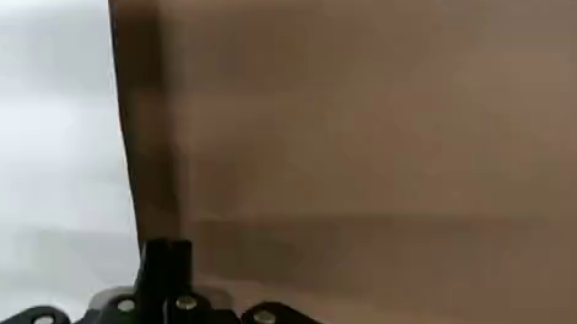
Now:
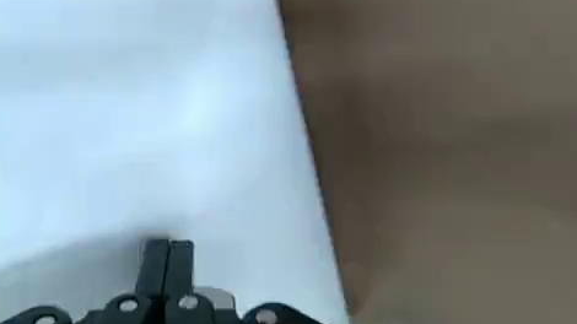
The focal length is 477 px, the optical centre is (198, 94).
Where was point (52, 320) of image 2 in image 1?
on the gripper
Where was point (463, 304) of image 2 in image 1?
out of view
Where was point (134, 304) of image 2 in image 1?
on the gripper
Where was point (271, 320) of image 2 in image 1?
on the gripper
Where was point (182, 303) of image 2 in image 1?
on the gripper
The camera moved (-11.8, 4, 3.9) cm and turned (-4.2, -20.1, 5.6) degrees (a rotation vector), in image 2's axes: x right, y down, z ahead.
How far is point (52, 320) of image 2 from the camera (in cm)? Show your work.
In image 1: it moves with the camera, so can't triangulate
Depth ≈ 10.3 cm
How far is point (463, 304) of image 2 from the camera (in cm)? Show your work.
In image 1: out of view, so can't triangulate
Depth ≈ 20.4 cm
